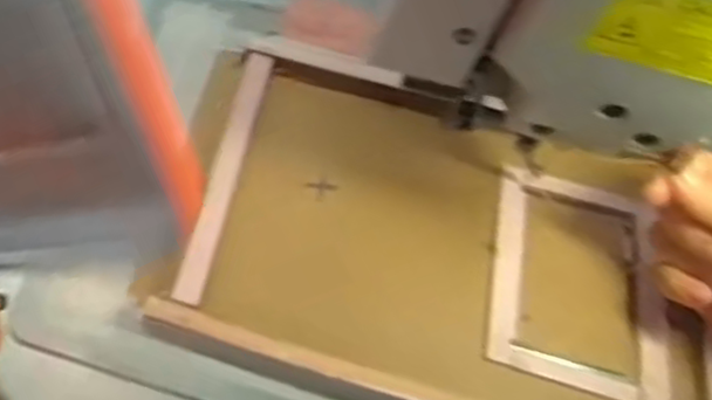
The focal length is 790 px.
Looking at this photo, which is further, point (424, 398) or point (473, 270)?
point (473, 270)

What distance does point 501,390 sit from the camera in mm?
433

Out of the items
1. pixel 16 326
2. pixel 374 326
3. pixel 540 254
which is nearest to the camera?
pixel 16 326

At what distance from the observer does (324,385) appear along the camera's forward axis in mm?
412

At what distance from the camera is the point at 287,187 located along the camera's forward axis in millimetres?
462

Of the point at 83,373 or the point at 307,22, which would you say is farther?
the point at 307,22

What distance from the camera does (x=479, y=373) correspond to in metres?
0.436

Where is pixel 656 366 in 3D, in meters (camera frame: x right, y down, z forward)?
(0.148, 0.084, 0.464)

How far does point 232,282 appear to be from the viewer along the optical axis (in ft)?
1.377

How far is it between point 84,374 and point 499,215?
0.249 metres

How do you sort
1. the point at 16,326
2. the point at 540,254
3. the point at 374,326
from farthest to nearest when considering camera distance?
the point at 540,254, the point at 374,326, the point at 16,326

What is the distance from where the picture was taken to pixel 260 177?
458 mm

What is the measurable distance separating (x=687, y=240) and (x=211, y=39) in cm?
28.3

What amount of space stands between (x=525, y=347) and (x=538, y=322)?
0.017 meters

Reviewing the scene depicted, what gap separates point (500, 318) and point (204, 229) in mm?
164

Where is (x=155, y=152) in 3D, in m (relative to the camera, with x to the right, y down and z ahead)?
(-0.058, -0.013, 0.223)

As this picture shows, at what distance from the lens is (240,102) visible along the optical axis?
1.558 ft

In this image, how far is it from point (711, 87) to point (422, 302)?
7.04 inches

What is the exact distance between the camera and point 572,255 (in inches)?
19.11

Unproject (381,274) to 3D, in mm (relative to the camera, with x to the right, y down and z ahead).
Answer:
(11, 40, 453)

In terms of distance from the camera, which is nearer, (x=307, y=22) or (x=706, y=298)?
(x=706, y=298)

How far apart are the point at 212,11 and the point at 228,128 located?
3.77 inches

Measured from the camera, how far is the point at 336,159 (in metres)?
0.484
